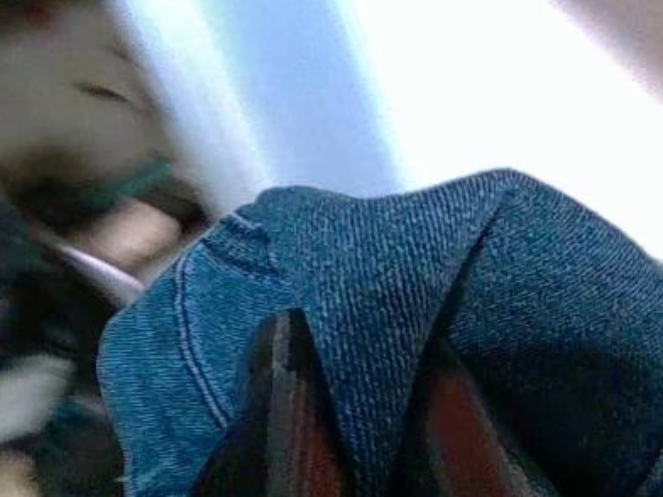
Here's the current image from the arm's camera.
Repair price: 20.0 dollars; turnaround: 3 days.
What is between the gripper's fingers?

A fold of blue denim is between the gripper's two fingers.

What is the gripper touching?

The gripper is touching a piece of blue denim fabric.

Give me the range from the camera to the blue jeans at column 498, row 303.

9.1 centimetres

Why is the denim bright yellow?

It isn't yellow; it's blue.

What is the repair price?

20.0 dollars

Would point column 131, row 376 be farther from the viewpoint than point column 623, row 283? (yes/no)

yes

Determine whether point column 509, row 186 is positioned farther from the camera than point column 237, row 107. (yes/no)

no

